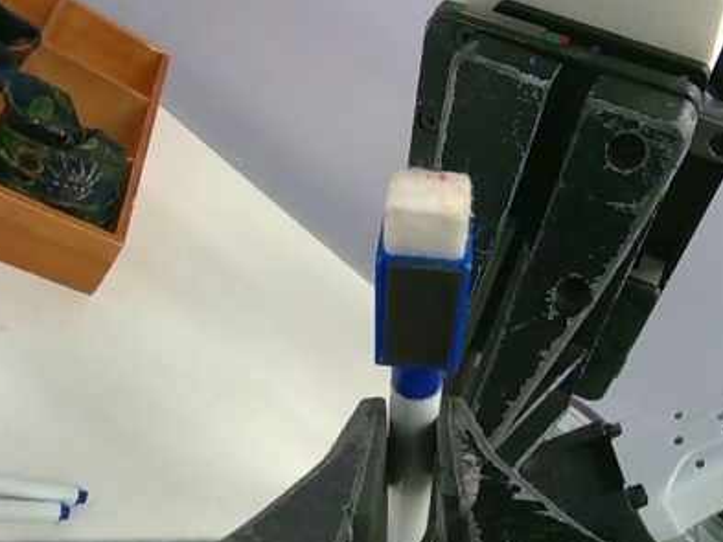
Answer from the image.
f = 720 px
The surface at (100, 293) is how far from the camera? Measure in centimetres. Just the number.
47.7
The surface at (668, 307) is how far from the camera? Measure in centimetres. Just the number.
69.3
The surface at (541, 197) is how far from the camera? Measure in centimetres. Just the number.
15.7
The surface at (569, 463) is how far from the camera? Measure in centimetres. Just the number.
42.7
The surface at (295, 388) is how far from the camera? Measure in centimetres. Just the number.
52.6
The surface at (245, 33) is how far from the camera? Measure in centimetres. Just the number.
69.4
